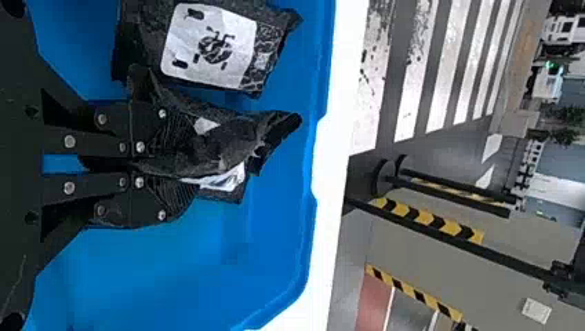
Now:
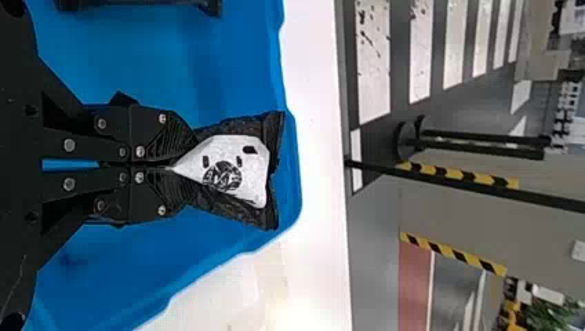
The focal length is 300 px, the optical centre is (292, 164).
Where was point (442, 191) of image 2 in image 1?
[409, 233]
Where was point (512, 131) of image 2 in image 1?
[480, 180]
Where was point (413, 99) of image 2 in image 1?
[397, 139]
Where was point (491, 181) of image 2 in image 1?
[458, 230]
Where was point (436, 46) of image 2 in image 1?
[425, 91]
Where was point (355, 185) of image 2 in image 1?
hidden
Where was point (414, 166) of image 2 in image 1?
[389, 202]
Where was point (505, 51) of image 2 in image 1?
[484, 105]
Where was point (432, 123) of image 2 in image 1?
[411, 163]
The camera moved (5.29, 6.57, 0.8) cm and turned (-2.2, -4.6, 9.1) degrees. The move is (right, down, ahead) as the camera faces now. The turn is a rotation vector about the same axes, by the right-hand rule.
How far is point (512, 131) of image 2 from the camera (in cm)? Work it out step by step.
Match in image 1: (480, 180)
Lens distortion: small
Without the rotation = (480, 180) rotated by (2.2, 4.6, -9.1) degrees = (515, 135)
Shift in y = 135 - 131 = 4 px, too small to triangulate
Depth ≈ 590.3 cm
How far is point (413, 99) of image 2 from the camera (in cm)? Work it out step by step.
Match in image 1: (397, 139)
Lens distortion: small
Without the rotation = (397, 139) rotated by (2.2, 4.6, -9.1) degrees = (419, 108)
Shift in y = 108 - 99 = 9 px, too small to triangulate
Depth ≈ 242.3 cm
